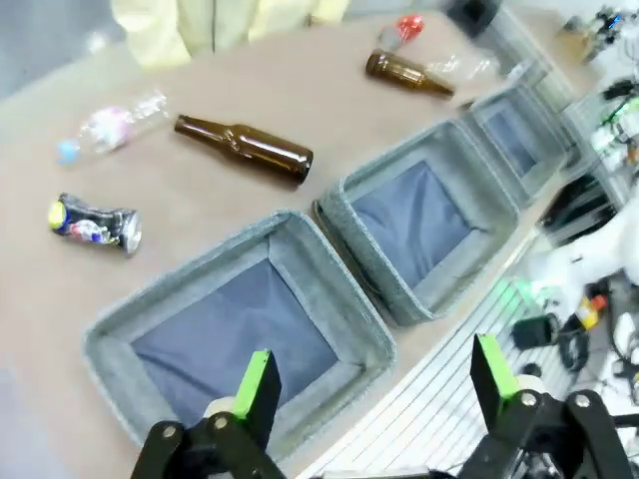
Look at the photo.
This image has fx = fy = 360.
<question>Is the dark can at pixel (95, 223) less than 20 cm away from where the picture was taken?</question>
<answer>Nope.</answer>
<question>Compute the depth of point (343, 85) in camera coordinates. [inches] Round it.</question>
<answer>24 in.</answer>
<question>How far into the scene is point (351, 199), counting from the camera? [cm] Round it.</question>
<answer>53 cm.</answer>
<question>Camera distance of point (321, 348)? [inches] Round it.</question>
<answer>18 in.</answer>
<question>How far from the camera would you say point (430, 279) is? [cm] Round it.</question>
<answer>55 cm.</answer>
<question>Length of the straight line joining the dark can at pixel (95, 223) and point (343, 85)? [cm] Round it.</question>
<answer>49 cm.</answer>
